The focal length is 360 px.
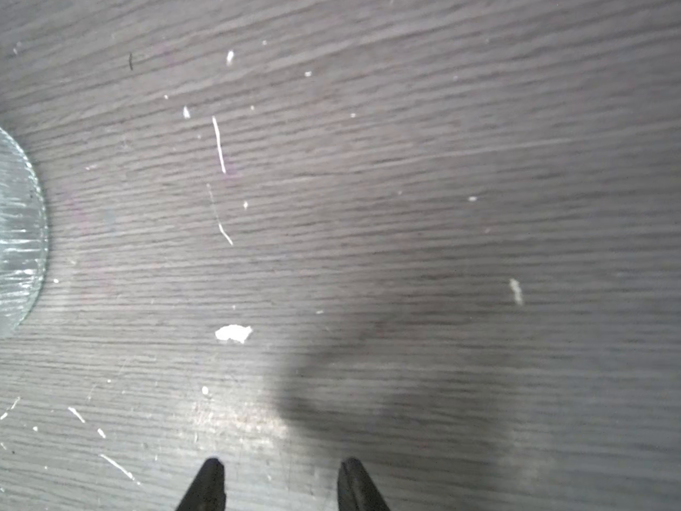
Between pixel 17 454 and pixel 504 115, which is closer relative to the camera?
pixel 504 115

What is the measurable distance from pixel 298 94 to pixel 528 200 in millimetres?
67

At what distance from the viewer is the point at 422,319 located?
103 millimetres

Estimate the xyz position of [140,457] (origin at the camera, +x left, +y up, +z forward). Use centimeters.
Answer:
(7.4, -7.0, 12.3)

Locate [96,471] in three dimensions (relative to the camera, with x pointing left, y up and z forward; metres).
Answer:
(0.096, -0.080, 0.127)

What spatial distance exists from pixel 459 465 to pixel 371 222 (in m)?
0.066

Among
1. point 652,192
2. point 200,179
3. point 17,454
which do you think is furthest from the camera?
point 17,454

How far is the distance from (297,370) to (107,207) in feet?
0.285

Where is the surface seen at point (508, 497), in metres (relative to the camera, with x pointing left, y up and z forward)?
(-0.043, -0.060, 0.100)

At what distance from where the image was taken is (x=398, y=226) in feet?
0.337

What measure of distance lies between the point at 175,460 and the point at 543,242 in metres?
0.131

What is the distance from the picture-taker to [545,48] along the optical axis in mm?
95

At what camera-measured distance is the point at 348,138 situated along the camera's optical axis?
10.4cm

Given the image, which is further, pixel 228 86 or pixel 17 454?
pixel 17 454

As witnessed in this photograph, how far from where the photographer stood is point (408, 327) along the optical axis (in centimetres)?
10.3

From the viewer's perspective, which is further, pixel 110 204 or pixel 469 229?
pixel 110 204

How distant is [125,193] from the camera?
119 millimetres

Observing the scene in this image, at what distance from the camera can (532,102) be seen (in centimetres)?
9.6

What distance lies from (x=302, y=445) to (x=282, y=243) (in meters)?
0.059

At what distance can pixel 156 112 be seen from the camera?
0.379ft

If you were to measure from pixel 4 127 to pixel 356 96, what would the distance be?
0.141m

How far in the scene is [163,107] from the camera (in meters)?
0.115

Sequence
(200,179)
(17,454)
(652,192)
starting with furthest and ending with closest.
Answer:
(17,454) > (200,179) > (652,192)
